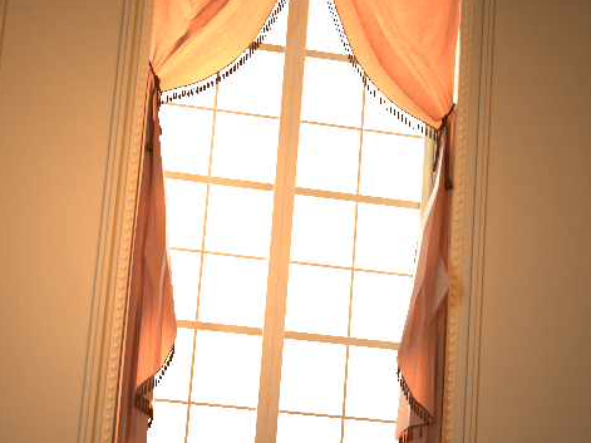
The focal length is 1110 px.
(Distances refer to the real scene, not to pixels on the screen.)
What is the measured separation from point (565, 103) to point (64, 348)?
7.49 ft

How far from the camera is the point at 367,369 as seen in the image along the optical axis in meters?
4.71

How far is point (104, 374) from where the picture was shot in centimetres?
419

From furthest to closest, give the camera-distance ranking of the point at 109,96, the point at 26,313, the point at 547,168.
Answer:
the point at 547,168 → the point at 109,96 → the point at 26,313

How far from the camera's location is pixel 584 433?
4.43 m

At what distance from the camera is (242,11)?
4.63m

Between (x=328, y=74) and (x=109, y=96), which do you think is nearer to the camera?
(x=109, y=96)

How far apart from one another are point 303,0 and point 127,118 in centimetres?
105

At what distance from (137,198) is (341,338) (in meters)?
1.06

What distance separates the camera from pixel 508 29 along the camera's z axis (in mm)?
4817

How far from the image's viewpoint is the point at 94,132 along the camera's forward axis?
4.33 meters

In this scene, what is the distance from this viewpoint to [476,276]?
15.0ft

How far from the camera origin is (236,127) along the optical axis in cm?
479

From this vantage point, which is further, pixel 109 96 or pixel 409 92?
pixel 409 92

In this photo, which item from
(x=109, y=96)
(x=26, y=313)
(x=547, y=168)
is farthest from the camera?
(x=547, y=168)

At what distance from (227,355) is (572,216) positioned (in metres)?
1.51

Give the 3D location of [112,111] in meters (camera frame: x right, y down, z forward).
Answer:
(-0.73, -0.44, 4.38)

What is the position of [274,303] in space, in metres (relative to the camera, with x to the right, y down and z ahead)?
(-0.09, 0.34, 4.65)

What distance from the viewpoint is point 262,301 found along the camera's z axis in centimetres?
466

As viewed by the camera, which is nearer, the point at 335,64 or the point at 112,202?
the point at 112,202

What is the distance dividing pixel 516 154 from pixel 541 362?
2.82 feet

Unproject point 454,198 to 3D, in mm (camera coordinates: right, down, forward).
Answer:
(652, -91, 4657)

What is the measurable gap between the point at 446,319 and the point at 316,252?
2.02ft
